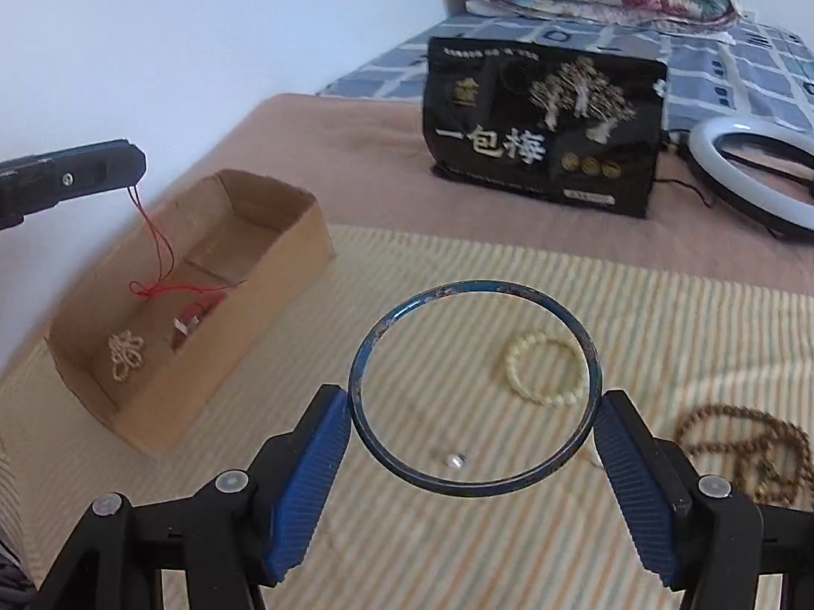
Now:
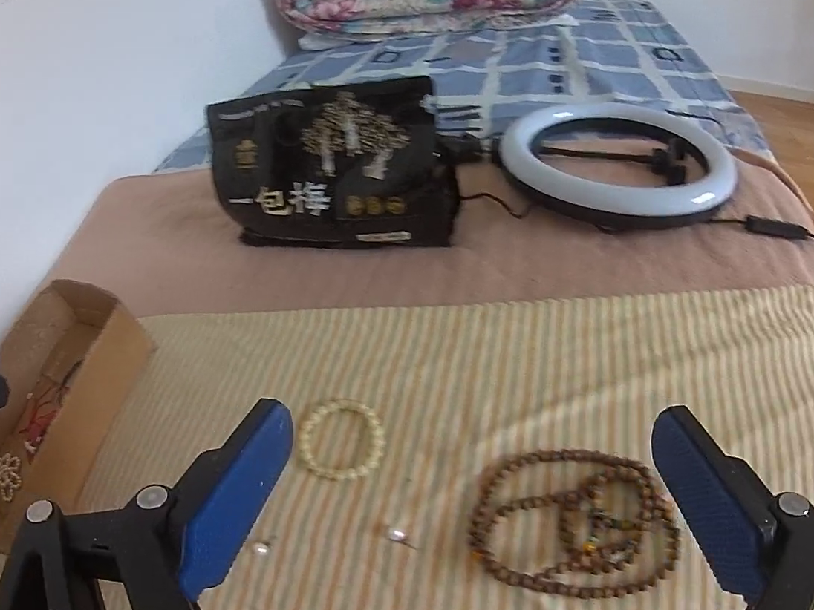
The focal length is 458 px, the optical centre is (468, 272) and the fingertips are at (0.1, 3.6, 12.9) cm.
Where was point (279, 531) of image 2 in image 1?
[476, 446]
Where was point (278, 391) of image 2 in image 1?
[481, 316]
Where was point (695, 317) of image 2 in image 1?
out of view
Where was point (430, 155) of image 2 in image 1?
[655, 133]
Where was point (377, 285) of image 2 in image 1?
[580, 238]
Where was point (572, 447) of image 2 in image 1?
[749, 407]
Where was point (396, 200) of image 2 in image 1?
[613, 166]
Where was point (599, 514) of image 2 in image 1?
[768, 465]
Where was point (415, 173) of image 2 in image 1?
[638, 145]
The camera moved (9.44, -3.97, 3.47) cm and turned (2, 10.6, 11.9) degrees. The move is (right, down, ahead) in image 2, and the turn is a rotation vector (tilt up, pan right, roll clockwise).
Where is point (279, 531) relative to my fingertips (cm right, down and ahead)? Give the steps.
Same point in image 1: (476, 446)
Lens distortion: too large to triangulate
Depth by eye ≈ 23.0 cm
Right of the camera ≈ -11.5 cm
Down from the camera ≈ 15.8 cm
Offset = (right, down, depth) - fingertips = (-11.5, 15.8, 23.0) - (0.1, 3.6, 12.9) = (-11.6, 12.2, 10.1) cm
Is that point where the fingertips would close? no
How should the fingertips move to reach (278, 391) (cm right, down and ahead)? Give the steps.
Same point in image 1: (481, 316)
Lens distortion: too large to triangulate
Depth by eye ≈ 30.7 cm
Right of the camera ≈ -13.9 cm
Down from the camera ≈ 8.7 cm
Offset = (right, down, depth) - fingertips = (-13.9, 8.7, 30.7) - (0.1, 3.6, 12.9) = (-14.0, 5.1, 17.8) cm
Is that point where the fingertips would close? no
